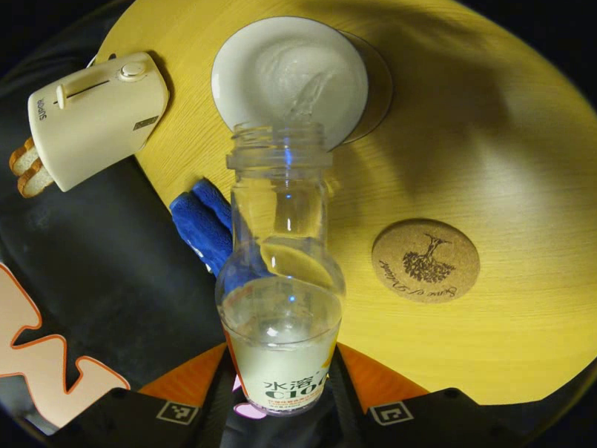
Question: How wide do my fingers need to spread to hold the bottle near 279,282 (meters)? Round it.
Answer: 0.05 m, roughly.

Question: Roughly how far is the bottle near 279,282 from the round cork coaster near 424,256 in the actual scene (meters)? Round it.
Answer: It's about 0.13 m.

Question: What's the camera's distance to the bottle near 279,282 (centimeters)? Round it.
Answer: Looks like 9 cm.

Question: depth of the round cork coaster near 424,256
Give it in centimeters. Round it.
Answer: The depth is 16 cm.

